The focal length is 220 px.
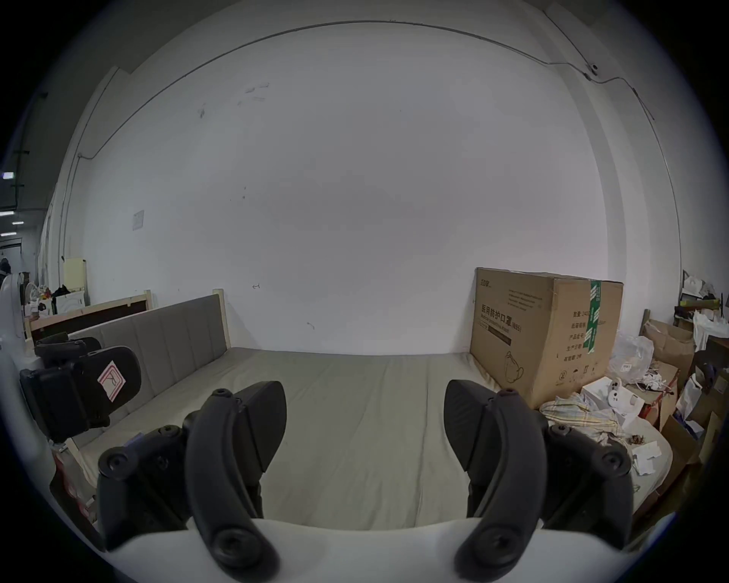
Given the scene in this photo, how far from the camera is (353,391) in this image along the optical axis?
80.5 cm

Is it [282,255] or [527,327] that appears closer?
[527,327]

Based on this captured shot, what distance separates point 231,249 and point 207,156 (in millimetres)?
756

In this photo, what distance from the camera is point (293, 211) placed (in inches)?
42.63

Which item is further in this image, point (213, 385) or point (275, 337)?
point (275, 337)

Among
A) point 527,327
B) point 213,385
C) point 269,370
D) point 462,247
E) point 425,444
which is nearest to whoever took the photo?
point 425,444

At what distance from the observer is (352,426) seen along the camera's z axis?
0.60 meters

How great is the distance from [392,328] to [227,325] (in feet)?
3.39

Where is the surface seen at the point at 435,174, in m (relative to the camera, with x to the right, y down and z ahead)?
(0.383, -0.637, 1.016)

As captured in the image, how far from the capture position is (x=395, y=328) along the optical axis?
114.5 cm

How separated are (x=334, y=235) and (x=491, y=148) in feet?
3.57

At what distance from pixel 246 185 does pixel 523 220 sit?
5.485ft

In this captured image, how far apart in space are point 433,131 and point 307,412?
149.9 centimetres

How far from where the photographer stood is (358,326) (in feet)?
3.78

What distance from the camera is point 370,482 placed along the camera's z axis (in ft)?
1.27

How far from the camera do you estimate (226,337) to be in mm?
1167

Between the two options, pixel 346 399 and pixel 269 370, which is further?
pixel 269 370

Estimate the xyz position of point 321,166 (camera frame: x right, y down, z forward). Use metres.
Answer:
(-0.234, -0.686, 1.041)

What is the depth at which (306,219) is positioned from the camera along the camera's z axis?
1.09 meters

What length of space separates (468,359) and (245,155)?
5.860 feet

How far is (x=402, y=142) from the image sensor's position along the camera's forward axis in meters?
1.00

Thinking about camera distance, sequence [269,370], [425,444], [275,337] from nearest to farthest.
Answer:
[425,444], [269,370], [275,337]

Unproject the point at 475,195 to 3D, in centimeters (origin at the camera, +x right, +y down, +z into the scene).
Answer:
(61.4, -53.5, 101.8)
